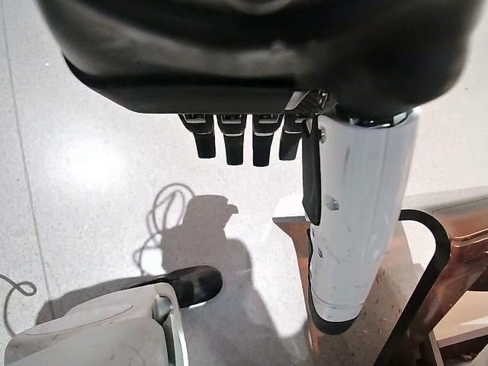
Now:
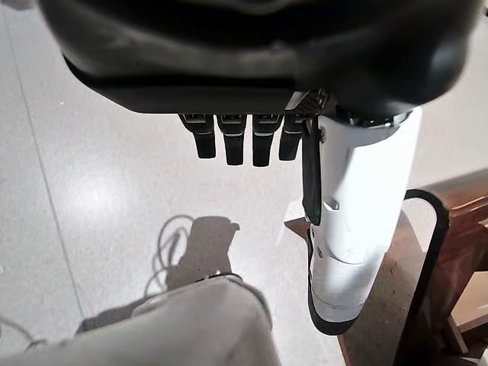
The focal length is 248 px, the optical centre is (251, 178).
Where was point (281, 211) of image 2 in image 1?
[271, 207]
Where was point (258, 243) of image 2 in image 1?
[241, 237]
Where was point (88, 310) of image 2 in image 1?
[55, 288]
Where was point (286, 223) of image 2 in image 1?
[274, 220]
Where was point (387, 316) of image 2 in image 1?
[367, 326]
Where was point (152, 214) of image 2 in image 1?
[133, 195]
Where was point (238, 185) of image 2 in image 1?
[228, 173]
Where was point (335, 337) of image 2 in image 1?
[310, 341]
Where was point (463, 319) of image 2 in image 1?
[445, 334]
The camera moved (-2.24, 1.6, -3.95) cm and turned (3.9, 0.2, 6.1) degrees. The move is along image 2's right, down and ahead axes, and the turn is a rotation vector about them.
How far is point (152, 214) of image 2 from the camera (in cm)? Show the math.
Same point in image 1: (133, 195)
Lens distortion: small
Corrected for the turn = (133, 195) rotated by (-3.9, -0.2, -6.1) degrees = (134, 225)
Shift in x = 134 - 152 = -18 px
Pixels from centre = 134 - 251 = -117 px
Depth = (focal length * move right - pixels from centre * move ahead) / shift = (248 * (-2.24) - (-117) * (-3.95)) / (-18) = (-555.52 - 462.15) / (-18) = -1017.67 / (-18) = 56.5 cm
